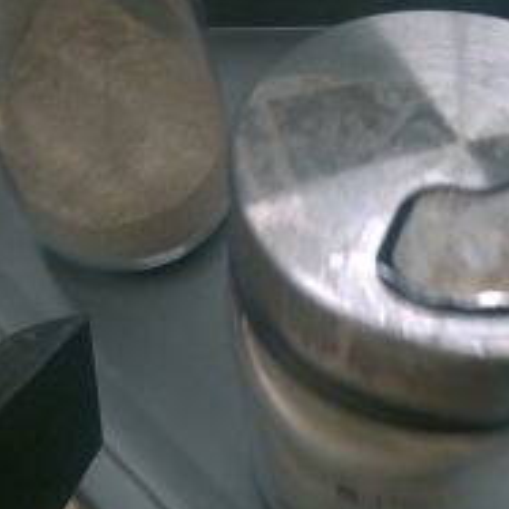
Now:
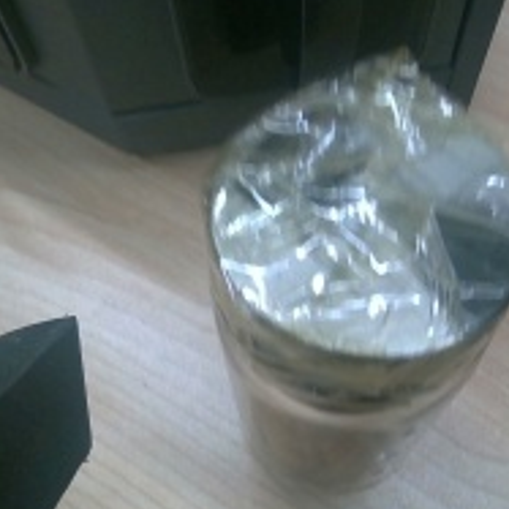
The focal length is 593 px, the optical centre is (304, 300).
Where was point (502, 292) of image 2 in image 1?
moved
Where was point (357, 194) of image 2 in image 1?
out of view
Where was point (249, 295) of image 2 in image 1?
moved
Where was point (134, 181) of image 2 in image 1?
out of view
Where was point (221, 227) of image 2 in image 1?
moved
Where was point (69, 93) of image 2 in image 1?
out of view
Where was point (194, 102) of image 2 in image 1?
out of view
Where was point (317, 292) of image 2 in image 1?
moved
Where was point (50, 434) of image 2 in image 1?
on the gripper
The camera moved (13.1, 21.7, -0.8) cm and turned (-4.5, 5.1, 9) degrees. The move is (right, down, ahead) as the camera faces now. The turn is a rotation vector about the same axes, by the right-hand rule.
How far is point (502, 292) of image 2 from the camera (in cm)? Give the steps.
Same point in image 1: it moved, so can't triangulate
Depth by eye ≈ 8.8 cm
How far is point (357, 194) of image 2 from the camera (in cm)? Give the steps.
Same point in image 1: out of view, so can't triangulate
Depth by eye ≈ 9.1 cm
